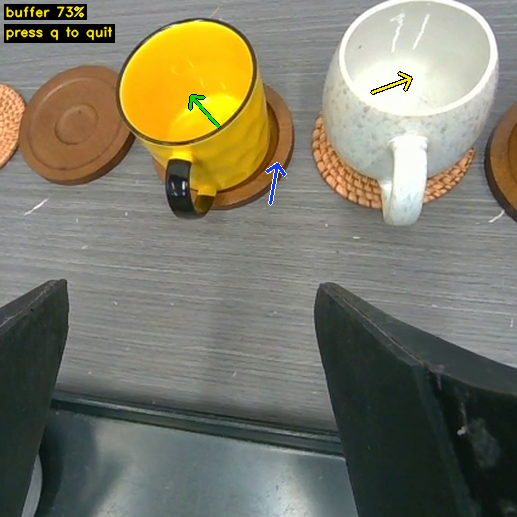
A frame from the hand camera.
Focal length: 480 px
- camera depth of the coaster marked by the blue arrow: 343 mm.
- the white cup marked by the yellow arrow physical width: 93 mm.
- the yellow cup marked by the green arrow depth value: 355 mm.
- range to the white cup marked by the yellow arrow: 294 mm.
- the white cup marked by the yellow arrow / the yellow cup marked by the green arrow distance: 149 mm.
